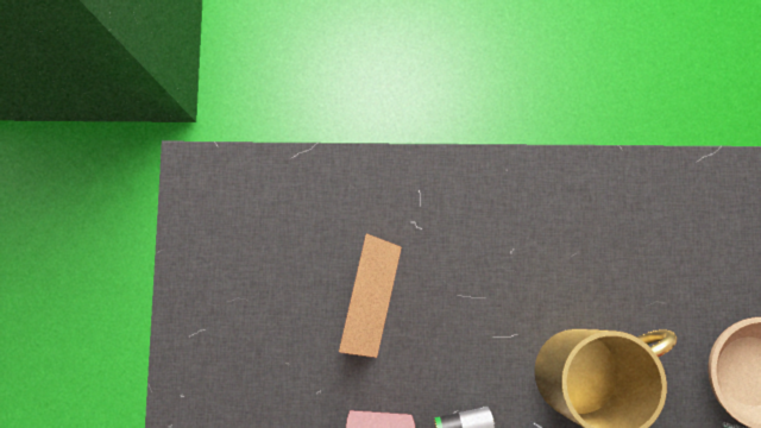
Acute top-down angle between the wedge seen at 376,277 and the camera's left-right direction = 77°
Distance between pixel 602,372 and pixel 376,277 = 22.9 cm
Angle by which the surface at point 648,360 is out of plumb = 1°
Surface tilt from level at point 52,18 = 90°
